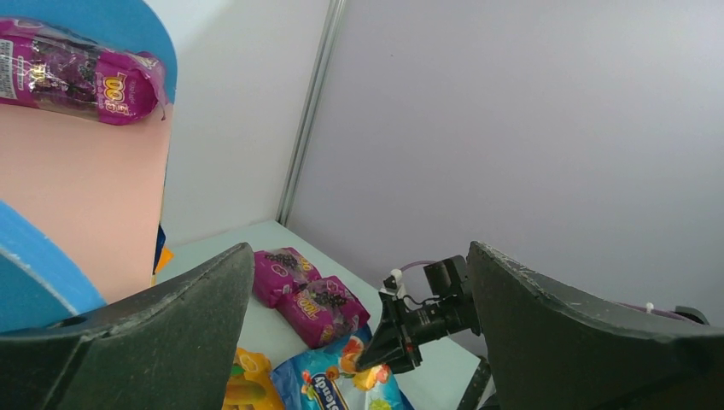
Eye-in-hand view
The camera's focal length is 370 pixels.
1. Left of the end effector or right of it, where's the purple bag located at <67, 76>?
Compared with the jaws, the purple bag located at <67, 76> is off to the left.
2. How much approach distance remains between the fingertips and the purple bag located at <67, 76>? Answer in mm.
Along the tool axis, the purple bag located at <67, 76> sits beyond the tool tip by 237 mm.
